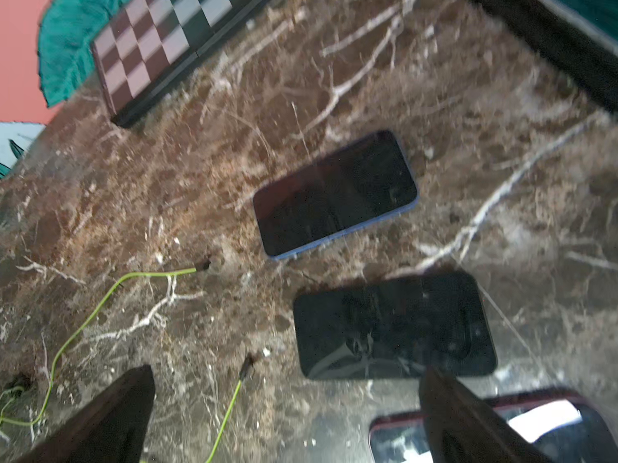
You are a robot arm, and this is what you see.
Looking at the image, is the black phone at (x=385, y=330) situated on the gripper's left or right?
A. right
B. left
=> A
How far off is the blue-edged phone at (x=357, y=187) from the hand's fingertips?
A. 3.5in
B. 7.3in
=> B
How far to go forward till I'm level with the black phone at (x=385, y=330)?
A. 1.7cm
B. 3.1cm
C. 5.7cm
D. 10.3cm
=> D
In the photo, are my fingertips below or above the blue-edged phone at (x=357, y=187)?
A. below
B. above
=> A
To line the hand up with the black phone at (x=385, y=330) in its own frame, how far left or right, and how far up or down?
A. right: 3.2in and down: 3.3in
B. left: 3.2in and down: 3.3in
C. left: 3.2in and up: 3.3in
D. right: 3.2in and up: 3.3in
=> A
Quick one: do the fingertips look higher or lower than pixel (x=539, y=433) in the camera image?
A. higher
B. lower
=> A
